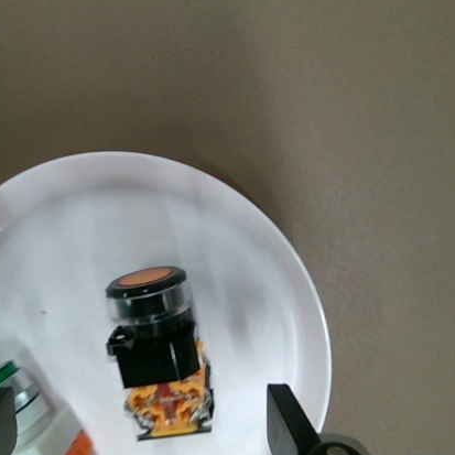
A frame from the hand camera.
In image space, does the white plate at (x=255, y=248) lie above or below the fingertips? Above
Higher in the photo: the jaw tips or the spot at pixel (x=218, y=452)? The jaw tips
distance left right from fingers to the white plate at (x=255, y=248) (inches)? 1.9 in right
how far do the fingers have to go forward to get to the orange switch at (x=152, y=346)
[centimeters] 0.9 cm
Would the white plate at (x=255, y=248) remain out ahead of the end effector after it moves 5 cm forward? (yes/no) No
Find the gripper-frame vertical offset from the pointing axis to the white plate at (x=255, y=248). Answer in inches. 2.1 in up
